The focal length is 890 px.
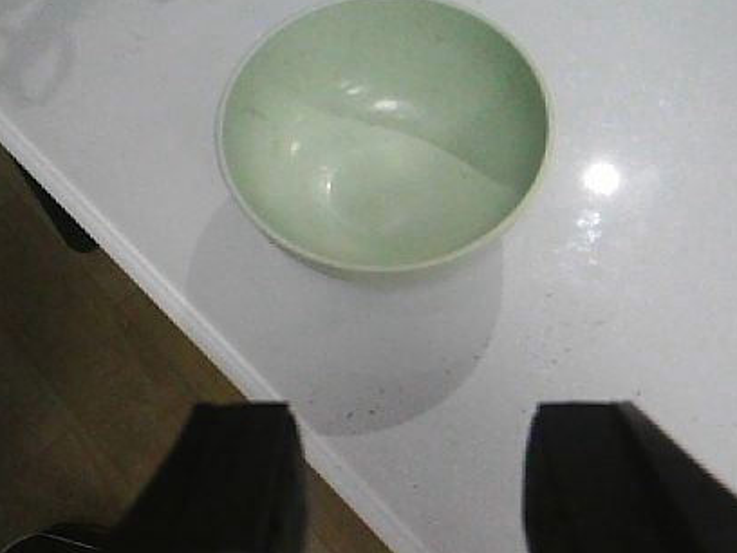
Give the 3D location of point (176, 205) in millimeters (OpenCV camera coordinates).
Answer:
(-87, -32, 403)

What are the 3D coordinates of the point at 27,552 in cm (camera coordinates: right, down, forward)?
(-38.3, 30.9, 104.0)

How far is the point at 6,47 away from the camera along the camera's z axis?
444 millimetres

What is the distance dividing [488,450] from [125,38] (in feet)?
0.880

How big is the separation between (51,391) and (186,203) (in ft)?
2.940

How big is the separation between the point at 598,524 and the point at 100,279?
1.251 m

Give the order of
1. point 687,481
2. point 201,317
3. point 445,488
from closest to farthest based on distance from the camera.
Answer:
1. point 687,481
2. point 445,488
3. point 201,317

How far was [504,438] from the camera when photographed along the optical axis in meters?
0.355

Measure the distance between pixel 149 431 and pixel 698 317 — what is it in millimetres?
932

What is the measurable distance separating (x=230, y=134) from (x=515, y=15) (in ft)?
0.592

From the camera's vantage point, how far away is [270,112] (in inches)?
14.67

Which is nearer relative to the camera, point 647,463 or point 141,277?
point 647,463

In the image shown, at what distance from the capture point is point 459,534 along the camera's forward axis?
0.341 m

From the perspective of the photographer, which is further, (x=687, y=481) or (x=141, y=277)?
(x=141, y=277)

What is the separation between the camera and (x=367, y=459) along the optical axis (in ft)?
1.160

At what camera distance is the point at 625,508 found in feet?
0.292

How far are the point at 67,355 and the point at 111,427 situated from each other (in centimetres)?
12.3

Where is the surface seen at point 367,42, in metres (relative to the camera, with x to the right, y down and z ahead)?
(0.000, -0.102, 0.382)

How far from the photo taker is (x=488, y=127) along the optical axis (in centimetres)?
37.8

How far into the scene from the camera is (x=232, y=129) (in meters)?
0.346

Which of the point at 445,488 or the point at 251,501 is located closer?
the point at 251,501

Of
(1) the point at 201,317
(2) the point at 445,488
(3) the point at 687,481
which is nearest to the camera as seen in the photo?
(3) the point at 687,481

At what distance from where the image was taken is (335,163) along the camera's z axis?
0.390 m
